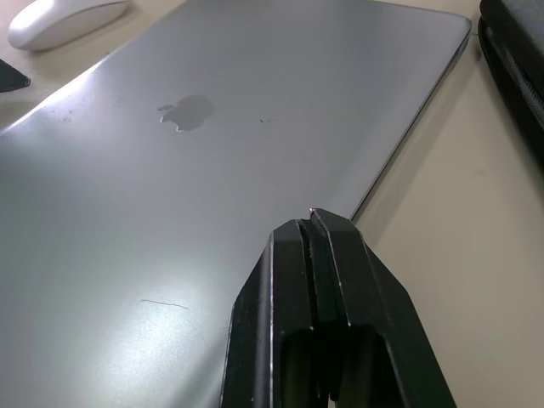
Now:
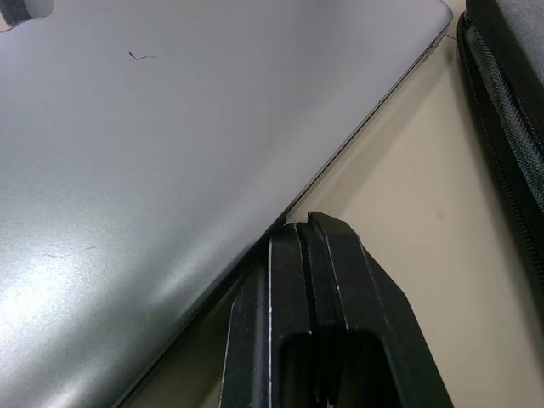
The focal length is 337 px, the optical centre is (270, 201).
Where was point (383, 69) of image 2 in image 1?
[413, 83]
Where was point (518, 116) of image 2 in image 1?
[531, 87]
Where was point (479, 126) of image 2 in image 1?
[507, 101]
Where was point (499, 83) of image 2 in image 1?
[514, 65]
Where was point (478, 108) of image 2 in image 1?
[503, 88]
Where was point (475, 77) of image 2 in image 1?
[497, 65]
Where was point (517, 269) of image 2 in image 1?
out of view
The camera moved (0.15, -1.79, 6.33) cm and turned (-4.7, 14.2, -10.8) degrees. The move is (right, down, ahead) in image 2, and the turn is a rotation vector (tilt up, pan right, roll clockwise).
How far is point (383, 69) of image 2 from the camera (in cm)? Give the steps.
Match in image 1: (413, 83)
Lens distortion: small
With the camera's turn undone = (413, 83) rotated by (4.7, -14.2, 10.8) degrees = (346, 82)
Disparity in x = 346 - 383 = -37 px
Pixels from centre = 346 - 270 = 76 px
Depth = (focal length * move right - pixels from centre * move ahead) / disparity = (337 * 0.15 - 76 * 6.33) / (-37) = (50.55 - 481.08) / (-37) = -430.53 / (-37) = 11.6 cm
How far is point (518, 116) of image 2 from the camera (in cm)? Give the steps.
Match in image 1: (531, 87)
Lens distortion: too large to triangulate
Depth by eye ~ 12.8 cm
